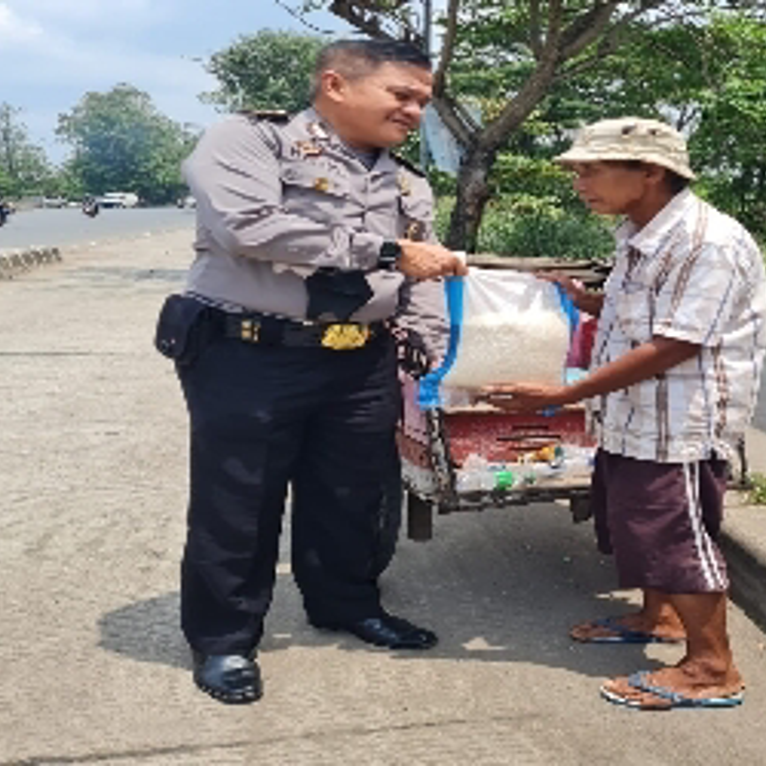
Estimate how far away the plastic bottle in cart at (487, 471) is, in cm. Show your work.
Endpoints: (454, 471), (520, 469)
Physical size: about 21.3 cm
Size in the image = sqrt((520 - 454)^2 + (471 - 469)^2) = 66 px
Focal length: about 1030 px
Distance from the camera = focal length * physical size / size in the image = 1030 * 21.3 / 66 = 332.4 cm
